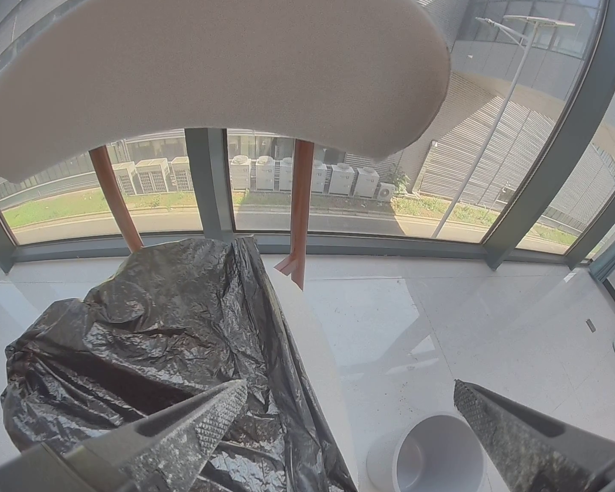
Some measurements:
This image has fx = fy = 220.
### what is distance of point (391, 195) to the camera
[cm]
~90 cm.

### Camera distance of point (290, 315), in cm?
~27 cm.

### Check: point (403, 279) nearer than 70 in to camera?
Yes.

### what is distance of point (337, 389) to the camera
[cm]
~22 cm.

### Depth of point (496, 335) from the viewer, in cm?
~72 cm.

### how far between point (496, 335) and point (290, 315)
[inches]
~40 in.

